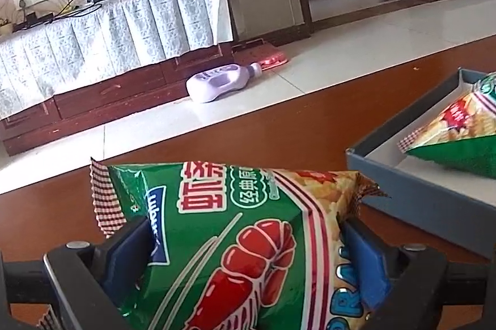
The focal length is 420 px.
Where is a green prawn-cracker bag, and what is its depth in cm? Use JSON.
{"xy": [486, 135], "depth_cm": 25.6}
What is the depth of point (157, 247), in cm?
11.4
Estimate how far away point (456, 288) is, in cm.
8.1
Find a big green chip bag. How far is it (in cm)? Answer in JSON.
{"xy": [246, 262], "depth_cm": 10.8}
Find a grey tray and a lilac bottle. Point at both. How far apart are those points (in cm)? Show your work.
Grey tray: at (454, 222), depth ≈ 22.5 cm
Lilac bottle: at (224, 78), depth ≈ 178.0 cm
Gap in the image plane ≈ 33.2 cm
Depth gap = 178.0 - 22.5 = 155.5 cm
Distance = sqrt(gap in the image plane^2 + depth gap^2) = sqrt(33.2^2 + 155.5^2) = 159.0 cm
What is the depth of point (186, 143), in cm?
44.3
